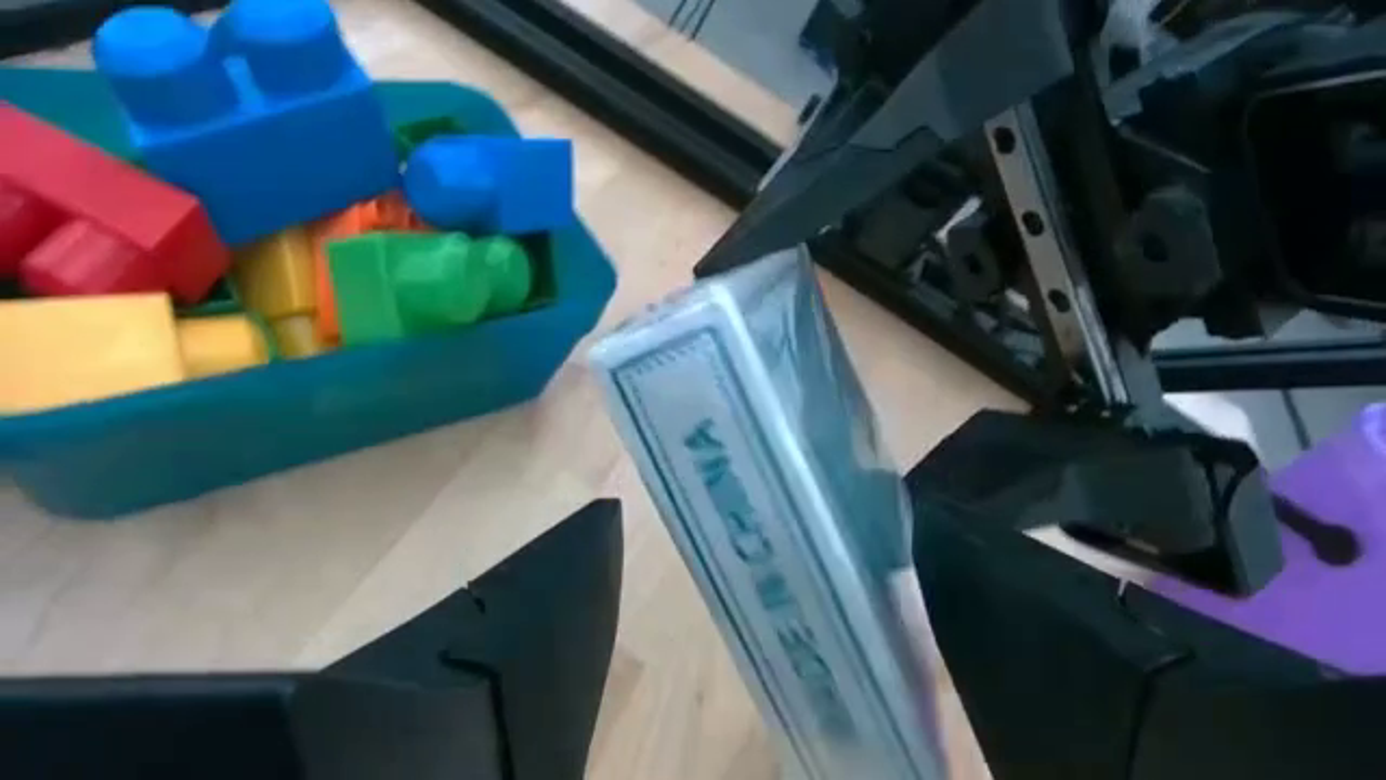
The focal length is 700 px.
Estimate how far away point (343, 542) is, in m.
0.227
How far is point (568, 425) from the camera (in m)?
0.291
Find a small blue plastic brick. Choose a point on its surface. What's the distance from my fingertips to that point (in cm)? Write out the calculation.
Where the fingertips would meet: at (763, 519), depth ≈ 11.0 cm
Small blue plastic brick: at (256, 126), depth ≈ 19.1 cm
Ahead = object depth − fingertip depth = 19.1 − 11.0 = 8.1 cm
Right of the fingertips ≈ -13.2 cm
Down from the fingertips ≈ -9.3 cm
Total distance = √(ahead² + right² + down²) = √(8.1² + (-13.2)² + (-9.3)²) = 18.1 cm
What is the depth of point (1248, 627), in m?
0.305
